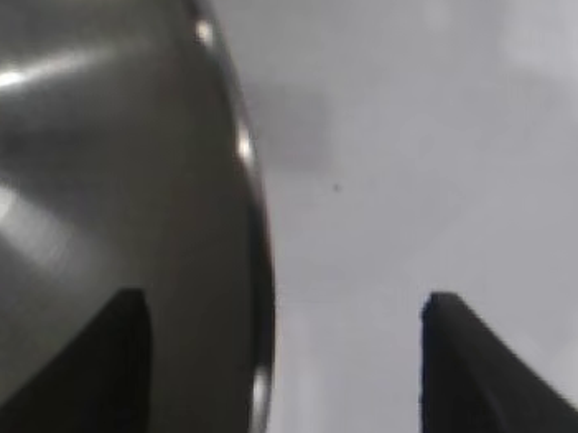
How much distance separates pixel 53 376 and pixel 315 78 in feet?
0.189

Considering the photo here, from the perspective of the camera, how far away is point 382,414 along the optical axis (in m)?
0.145

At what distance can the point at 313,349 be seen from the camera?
14.2cm

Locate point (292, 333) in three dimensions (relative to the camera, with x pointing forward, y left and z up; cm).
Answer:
(14.5, -0.1, -2.0)

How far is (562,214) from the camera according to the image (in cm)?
12.9

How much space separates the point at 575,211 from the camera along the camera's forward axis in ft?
0.422

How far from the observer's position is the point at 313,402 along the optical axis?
0.481ft

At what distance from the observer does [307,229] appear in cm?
13.6

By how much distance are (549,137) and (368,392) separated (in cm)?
5.2

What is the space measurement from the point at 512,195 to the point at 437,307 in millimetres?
23

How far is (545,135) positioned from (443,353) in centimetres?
3.7

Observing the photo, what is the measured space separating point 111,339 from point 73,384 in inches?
0.44

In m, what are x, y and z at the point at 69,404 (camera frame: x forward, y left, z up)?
(0.092, 0.023, -0.020)

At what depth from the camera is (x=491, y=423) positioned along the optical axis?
0.310 ft

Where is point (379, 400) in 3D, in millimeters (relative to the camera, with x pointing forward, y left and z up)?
(144, -15, -30)

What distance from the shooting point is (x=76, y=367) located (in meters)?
0.099

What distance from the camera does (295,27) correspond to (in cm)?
12.5
